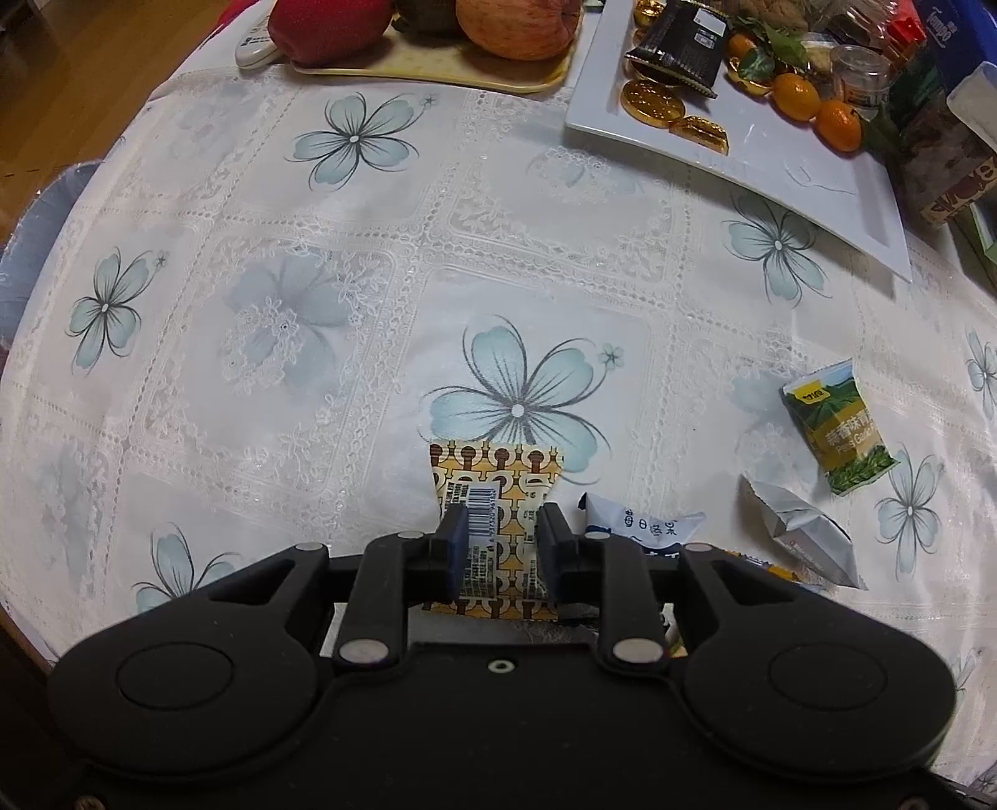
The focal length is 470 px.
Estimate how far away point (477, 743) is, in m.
0.044
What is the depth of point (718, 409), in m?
0.206
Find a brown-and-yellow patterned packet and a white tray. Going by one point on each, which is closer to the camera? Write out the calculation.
Brown-and-yellow patterned packet: pixel (493, 474), depth ≈ 17.2 cm
White tray: pixel (810, 181), depth ≈ 24.1 cm
Depths: 17.2 < 24.1
Closer: brown-and-yellow patterned packet
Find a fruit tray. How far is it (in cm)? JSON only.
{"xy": [437, 75], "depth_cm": 23.4}
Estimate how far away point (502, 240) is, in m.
0.218
